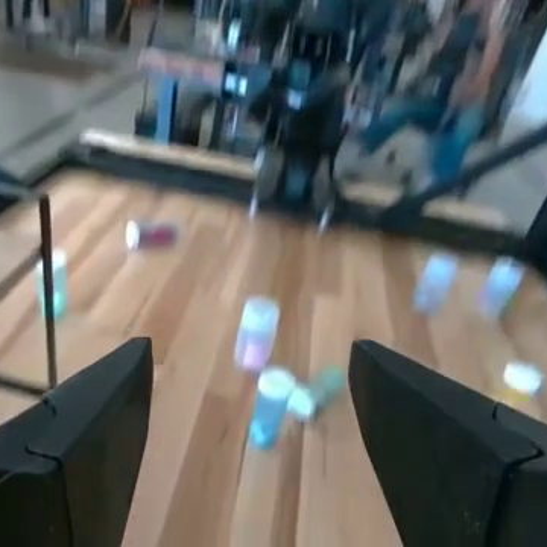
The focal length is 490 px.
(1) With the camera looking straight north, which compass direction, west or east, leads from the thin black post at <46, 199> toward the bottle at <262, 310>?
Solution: East.
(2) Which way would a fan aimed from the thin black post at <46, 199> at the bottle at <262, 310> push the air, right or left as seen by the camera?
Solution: Right.
